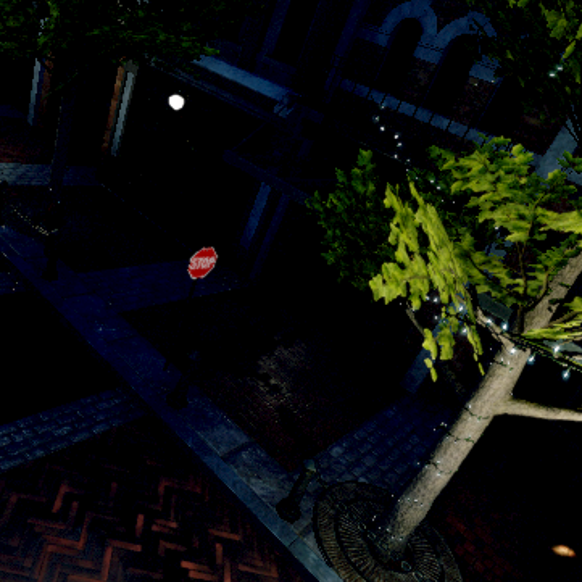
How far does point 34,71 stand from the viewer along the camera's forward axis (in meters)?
14.4

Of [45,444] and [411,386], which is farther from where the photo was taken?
[411,386]

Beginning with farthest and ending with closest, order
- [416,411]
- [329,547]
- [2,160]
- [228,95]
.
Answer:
[2,160]
[228,95]
[416,411]
[329,547]

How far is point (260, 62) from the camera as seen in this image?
1038cm

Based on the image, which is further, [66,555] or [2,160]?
[2,160]

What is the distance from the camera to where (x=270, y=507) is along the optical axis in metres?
5.88

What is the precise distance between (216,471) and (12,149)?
35.8ft

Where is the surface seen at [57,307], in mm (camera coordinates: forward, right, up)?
(7482, -3624, -245)

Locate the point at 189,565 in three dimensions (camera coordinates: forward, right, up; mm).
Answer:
(4954, -1034, -2745)

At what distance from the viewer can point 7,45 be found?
6.91 metres

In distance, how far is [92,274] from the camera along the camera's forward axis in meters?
8.74

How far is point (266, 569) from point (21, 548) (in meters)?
2.47

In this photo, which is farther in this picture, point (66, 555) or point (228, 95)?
point (228, 95)

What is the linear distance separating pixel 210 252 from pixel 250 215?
4.35 meters

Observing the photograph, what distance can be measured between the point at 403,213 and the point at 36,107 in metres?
14.9

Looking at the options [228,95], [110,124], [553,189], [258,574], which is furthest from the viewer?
[110,124]

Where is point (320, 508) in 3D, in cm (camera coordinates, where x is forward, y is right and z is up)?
(617, 30, -260)

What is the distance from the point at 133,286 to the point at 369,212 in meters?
5.34

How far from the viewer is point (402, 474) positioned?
7.41 meters

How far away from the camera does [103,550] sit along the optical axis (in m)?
4.68

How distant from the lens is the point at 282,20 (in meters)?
10.0

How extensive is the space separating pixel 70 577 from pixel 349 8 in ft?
30.6

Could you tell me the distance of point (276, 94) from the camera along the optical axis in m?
9.92
